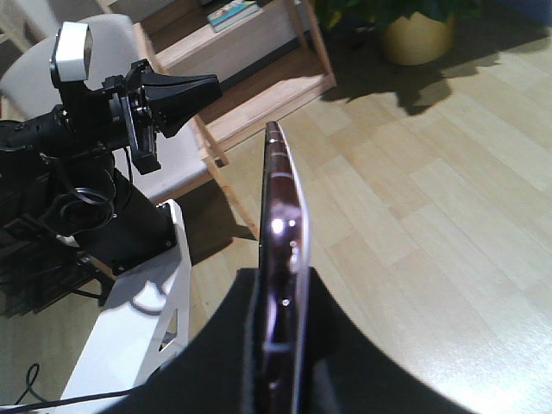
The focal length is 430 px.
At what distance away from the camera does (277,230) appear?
0.097m

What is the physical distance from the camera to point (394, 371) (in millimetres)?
74

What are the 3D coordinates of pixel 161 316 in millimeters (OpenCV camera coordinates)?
(-149, 156, 545)

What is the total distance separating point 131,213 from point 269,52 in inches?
64.24

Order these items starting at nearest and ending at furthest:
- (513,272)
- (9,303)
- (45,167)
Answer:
(45,167) < (513,272) < (9,303)

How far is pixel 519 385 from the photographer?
3.306 ft

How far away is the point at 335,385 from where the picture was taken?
70 mm

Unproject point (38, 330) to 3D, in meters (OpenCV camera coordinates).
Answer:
(-0.928, 0.525, 1.656)

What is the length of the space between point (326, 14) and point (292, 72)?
0.447m

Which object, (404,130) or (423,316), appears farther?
(404,130)

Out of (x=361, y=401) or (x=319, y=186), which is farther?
(x=319, y=186)

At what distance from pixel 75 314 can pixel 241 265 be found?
697 mm

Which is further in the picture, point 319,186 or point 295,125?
point 295,125

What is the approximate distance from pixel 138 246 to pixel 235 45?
1.540m

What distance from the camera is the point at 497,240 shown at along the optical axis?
1.235 metres

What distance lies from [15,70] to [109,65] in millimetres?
276

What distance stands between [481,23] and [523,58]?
0.287 meters

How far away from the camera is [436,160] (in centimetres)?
146.9

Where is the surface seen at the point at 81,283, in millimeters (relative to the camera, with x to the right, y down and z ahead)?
(-794, 356, 1723)

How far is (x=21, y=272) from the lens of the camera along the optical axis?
6.124 feet

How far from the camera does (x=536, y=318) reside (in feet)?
3.526

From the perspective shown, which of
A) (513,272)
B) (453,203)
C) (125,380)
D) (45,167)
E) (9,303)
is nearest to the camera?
(45,167)

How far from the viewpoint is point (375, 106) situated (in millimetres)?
1730
